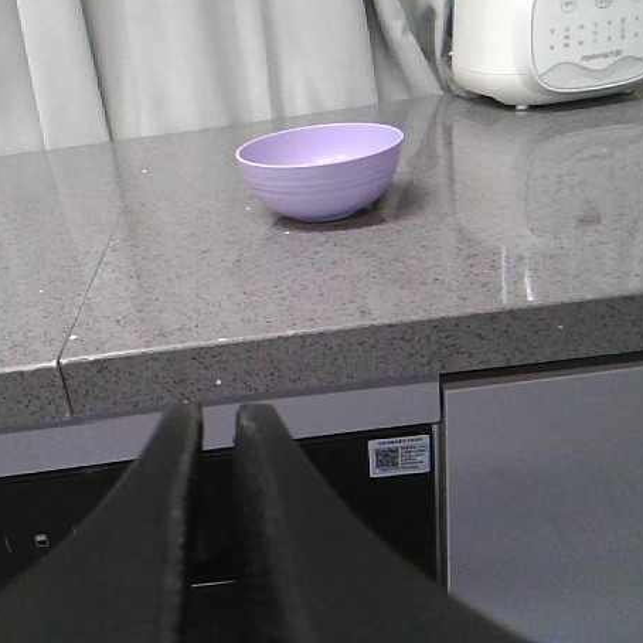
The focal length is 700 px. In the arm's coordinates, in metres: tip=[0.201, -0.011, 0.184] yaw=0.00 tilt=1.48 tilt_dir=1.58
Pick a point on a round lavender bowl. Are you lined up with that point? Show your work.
Round lavender bowl: at (323, 172)
Where the gripper would land if lowered straight down: (219, 456)
Gap right in the picture: about 0.072 m
Gap up in the picture: about 0.396 m
Picture right, in the arm's axes = (cos(yaw), sin(yaw)) = (cos(0.00), sin(0.00)) = (1.000, 0.000)
Picture up, in the arm's axes = (-sin(yaw), cos(yaw)) = (0.000, 1.000)
Move = gap right * picture right + gap up * picture up = 0.072 * (1.000, 0.000) + 0.396 * (0.000, 1.000) = (0.072, 0.396) m
Goal = tip + move = (0.201, -0.011) + (0.072, 0.396) = (0.273, 0.385) m
Distance to move = sqrt(0.072^2 + 0.396^2) = 0.402 m
Lined up (within 0.02 m)? 0.402 >= 0.02, so no
